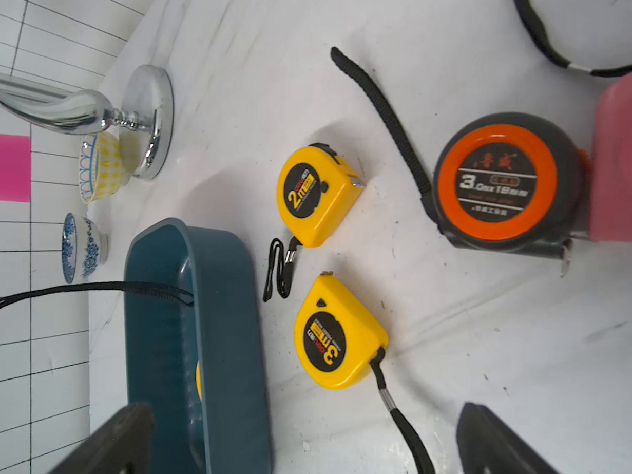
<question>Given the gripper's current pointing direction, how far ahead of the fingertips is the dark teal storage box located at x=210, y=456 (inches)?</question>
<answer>3.3</answer>
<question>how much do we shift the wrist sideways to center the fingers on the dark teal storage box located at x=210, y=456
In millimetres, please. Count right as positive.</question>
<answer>-66</answer>
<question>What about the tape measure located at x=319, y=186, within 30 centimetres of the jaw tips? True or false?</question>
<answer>true</answer>
